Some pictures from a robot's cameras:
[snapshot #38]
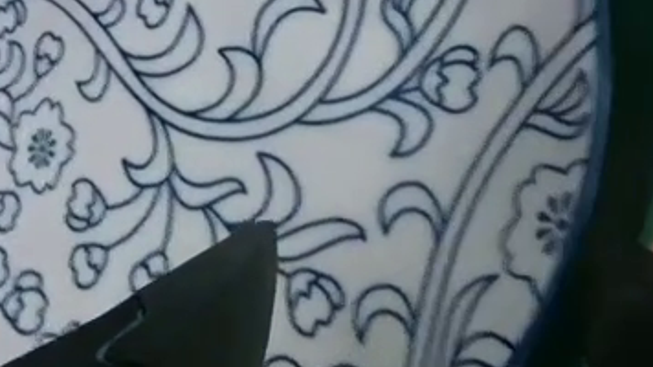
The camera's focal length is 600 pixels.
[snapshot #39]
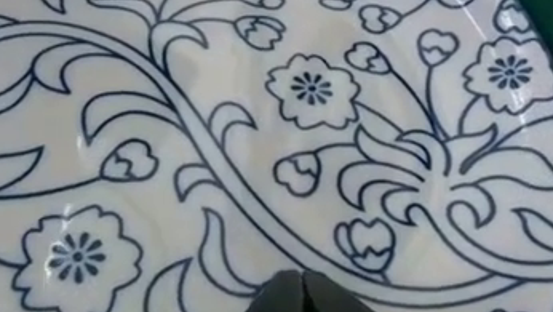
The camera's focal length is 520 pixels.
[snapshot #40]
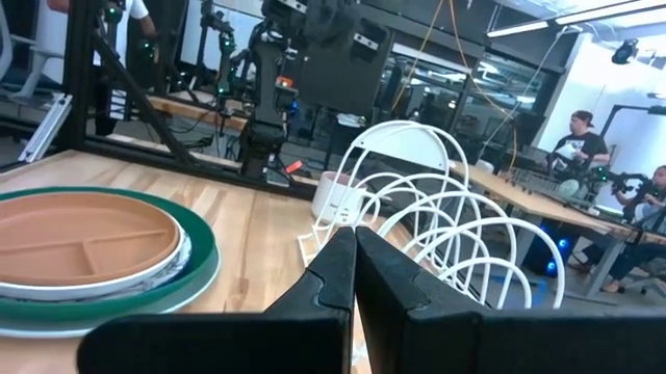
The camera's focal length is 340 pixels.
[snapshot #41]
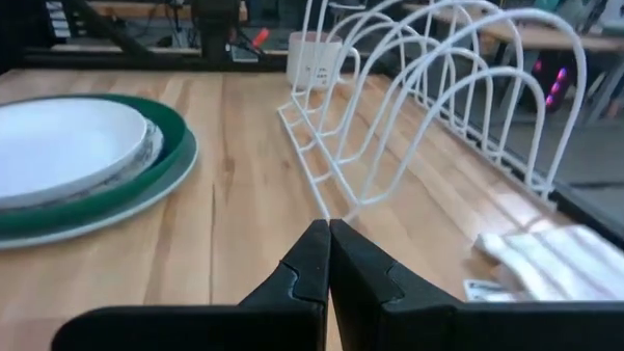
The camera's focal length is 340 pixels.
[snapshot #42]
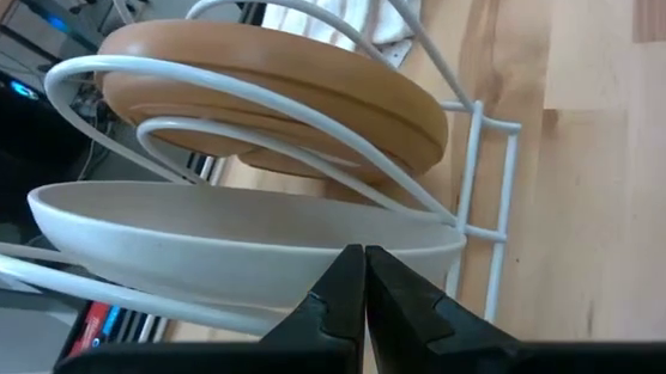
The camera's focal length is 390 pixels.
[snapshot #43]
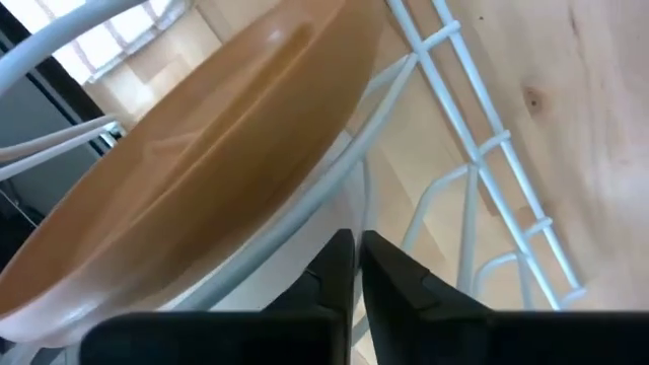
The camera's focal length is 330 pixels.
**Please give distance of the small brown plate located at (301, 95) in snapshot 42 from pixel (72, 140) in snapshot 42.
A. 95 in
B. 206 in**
A

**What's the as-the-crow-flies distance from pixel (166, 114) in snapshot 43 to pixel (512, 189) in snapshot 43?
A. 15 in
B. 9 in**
B

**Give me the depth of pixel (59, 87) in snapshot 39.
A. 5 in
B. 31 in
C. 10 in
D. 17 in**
A

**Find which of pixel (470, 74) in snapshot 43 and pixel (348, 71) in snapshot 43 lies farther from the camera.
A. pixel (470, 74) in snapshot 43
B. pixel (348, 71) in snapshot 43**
A

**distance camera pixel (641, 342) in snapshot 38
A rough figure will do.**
3 in

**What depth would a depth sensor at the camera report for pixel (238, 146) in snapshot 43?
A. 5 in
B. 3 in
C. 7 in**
B

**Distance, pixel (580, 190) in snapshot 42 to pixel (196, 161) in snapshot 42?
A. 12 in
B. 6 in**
A

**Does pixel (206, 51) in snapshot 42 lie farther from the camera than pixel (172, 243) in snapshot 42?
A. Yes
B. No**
A

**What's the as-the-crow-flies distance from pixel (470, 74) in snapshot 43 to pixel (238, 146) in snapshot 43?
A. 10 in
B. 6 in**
B

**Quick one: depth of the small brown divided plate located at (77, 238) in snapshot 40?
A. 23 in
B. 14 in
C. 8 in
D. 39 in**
B

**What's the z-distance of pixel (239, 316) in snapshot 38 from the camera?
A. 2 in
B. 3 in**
B

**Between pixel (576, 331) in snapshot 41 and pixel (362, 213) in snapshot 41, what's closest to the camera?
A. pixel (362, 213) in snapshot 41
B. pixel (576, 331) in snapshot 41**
B

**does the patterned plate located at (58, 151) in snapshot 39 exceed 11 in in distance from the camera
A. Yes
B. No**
B

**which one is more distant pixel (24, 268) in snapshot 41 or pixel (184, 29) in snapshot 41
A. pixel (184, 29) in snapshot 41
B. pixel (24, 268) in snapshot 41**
A

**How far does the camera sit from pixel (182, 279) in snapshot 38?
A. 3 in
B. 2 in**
A

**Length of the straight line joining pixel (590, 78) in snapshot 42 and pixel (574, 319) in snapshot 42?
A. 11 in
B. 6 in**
B

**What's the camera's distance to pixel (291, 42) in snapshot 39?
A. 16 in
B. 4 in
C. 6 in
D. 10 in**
C

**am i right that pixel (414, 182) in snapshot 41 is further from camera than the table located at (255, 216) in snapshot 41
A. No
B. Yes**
B

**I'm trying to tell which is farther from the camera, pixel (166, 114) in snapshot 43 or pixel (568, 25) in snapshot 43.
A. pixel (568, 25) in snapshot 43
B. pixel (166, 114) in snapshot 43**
B

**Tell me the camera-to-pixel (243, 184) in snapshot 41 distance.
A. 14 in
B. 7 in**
A

